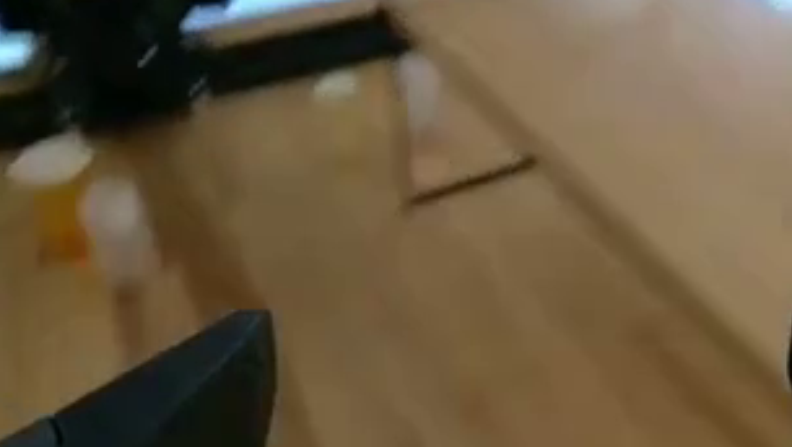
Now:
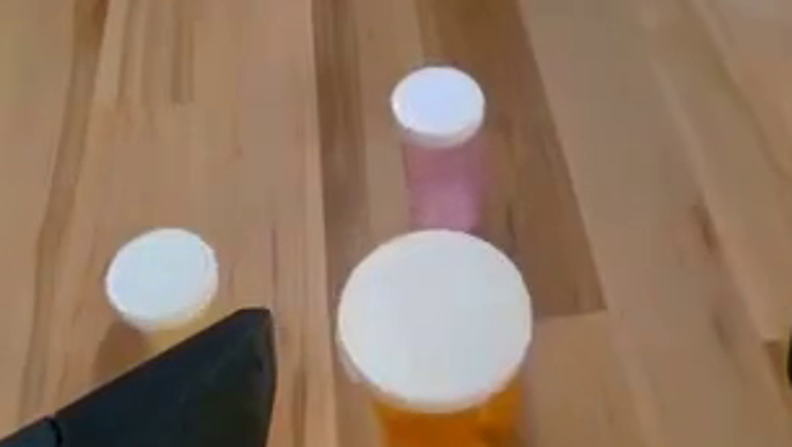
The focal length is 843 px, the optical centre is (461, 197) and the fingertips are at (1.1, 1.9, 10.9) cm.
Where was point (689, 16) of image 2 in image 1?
[393, 305]
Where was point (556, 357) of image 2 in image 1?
out of view
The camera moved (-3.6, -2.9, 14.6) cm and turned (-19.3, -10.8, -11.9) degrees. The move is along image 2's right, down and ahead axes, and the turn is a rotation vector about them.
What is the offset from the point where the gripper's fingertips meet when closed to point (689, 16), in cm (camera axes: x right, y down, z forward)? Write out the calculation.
In image 1: (393, 305)
Lens distortion: small
Without the rotation = (393, 305) rotated by (19.3, 10.8, 11.9) degrees = (562, 19)
Parallax in x = 562 - 689 = -127 px
Pixels from centre = 562 - 461 = 101 px
Depth = (focal length × move right - pixels from centre × move ahead) / parallax = (843 × (-3.6) - 101 × 14.6) / (-127) = (-3034.8 - 1474.6) / (-127) = -4509.4 / (-127) = 35.5 cm
Right of the camera = (x - centre x) × depth / focal length = (689 - 461) × 35.5 / 843 = 9.6 cm
Down from the camera = (y - centre y) × depth / focal length = (16 - 197) × 35.5 / 843 = -7.6 cm
From the fingertips = (right, down, depth) - fingertips = (9.6, -7.6, 35.5) - (1.1, 1.9, 10.9) = (8.5, -9.5, 24.6) cm
Would the fingertips close on that exact spot? no
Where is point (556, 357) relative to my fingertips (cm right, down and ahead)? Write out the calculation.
In image 1: out of view, so can't triangulate
Depth by eye ≈ 25.7 cm
Right of the camera = (x - centre x) × depth / focal length = (556 - 461) × 25.7 / 843 = 2.9 cm
Down from the camera = (y - centre y) × depth / focal length = (357 - 197) × 25.7 / 843 = 4.9 cm
From the fingertips = (right, down, depth) - fingertips = (2.9, 4.9, 25.7) - (1.1, 1.9, 10.9) = (1.8, 3.0, 14.8) cm
Would the fingertips close on that exact spot? no
